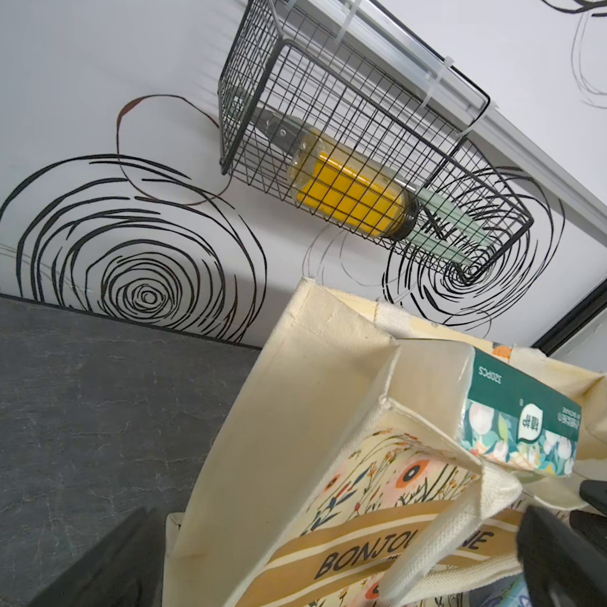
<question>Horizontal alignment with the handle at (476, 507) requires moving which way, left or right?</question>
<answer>right</answer>
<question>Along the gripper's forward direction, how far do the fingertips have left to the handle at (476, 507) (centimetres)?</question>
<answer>6.4 cm</answer>
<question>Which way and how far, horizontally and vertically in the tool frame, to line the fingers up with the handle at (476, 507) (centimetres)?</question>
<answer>right: 6.5 cm, down: 8.2 cm</answer>
